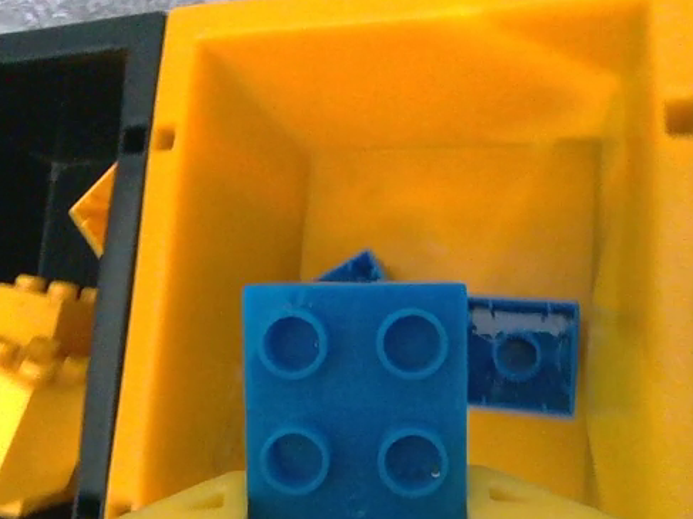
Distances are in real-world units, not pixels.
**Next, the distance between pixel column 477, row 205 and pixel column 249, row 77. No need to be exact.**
It comes to 0.08 metres.

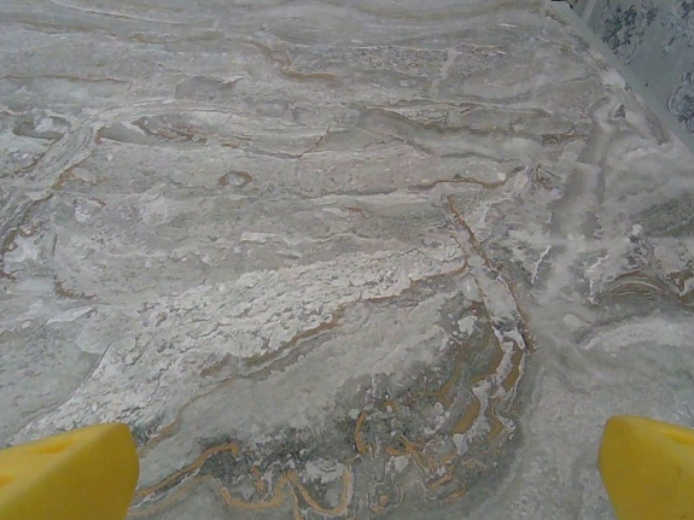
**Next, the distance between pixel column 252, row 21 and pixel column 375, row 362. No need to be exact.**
It comes to 0.25 metres.

